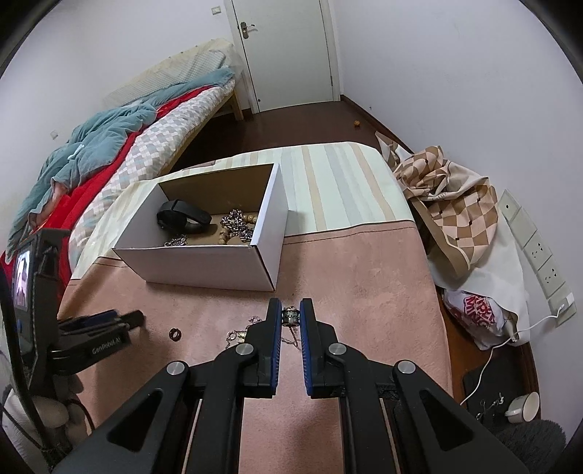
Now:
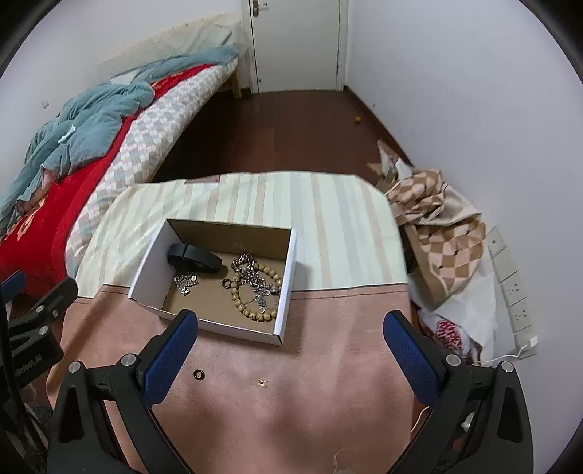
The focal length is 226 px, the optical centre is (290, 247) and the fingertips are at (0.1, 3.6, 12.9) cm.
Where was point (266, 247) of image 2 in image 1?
[254, 198]
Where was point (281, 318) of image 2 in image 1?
[259, 234]
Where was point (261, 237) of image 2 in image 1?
[246, 182]
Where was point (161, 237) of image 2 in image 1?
[152, 198]
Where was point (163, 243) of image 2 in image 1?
[153, 205]
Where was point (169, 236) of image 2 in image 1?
[160, 198]
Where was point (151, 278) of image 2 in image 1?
[138, 233]
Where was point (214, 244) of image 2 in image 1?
[204, 204]
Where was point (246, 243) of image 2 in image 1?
[234, 198]
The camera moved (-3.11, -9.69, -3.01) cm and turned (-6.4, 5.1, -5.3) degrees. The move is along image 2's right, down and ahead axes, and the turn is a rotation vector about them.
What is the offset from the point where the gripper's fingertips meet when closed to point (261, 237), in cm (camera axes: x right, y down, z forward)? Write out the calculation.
Same point in image 1: (246, 182)
Lens distortion: small
Corrected for the turn = (246, 182) rotated by (6.4, -5.1, 5.3) degrees = (230, 147)
Shift in y = 147 - 237 = -90 px
Pixels from centre = 147 - 247 = -100 px
Depth = (focal length * move down - pixels from centre * move ahead) / shift = (226 * (-9.69) - (-100) * (-3.01)) / (-90) = (-2189.94 - 301) / (-90) = -2490.94 / (-90) = 27.7 cm
Right of the camera = (x - centre x) * depth / focal length = (261 - 290) * 27.7 / 226 = -3.6 cm
Down from the camera = (y - centre y) * depth / focal length = (237 - 247) * 27.7 / 226 = -1.2 cm
Offset = (right, down, depth) - fingertips = (-3.6, -1.2, 27.7) - (0.1, 3.6, 12.9) = (-3.7, -4.8, 14.8) cm
Would the fingertips close on that exact spot? no
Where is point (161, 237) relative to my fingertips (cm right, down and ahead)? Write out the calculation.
Same point in image 1: (152, 198)
Lens distortion: too large to triangulate
Estimated depth: about 25.7 cm
Right of the camera: about -16.5 cm
Down from the camera: about -1.4 cm
Offset = (right, down, depth) - fingertips = (-16.5, -1.4, 25.7) - (0.1, 3.6, 12.9) = (-16.6, -5.0, 12.8) cm
Would the fingertips close on that exact spot? no
